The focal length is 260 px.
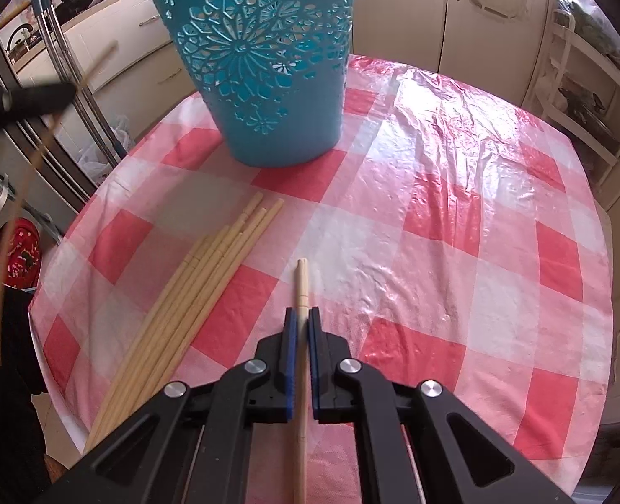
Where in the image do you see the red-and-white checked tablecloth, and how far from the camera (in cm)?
(450,225), 14.8 cm

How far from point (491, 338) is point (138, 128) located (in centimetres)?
133.0

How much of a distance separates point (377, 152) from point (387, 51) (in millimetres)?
977

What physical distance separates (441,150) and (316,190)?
114 millimetres

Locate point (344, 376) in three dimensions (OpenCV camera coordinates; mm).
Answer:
(11, 38, 72)

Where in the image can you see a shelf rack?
[588,99]

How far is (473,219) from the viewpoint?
0.486ft

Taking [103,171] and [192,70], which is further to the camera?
[103,171]

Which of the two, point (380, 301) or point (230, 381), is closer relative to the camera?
point (230, 381)

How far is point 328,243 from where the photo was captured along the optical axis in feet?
0.490

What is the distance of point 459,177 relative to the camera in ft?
0.545

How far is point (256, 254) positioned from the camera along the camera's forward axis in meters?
0.149

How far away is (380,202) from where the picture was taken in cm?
16.0

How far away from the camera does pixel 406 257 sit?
0.140 metres

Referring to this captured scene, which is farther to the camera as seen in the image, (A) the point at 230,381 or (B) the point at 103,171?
(B) the point at 103,171

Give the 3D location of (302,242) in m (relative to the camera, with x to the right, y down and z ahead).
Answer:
(-0.005, -0.005, 0.151)

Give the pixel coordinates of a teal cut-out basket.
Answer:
(262, 70)

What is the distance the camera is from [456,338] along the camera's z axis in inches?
4.49

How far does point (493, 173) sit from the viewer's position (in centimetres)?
16.7

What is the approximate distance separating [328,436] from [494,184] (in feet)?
0.678
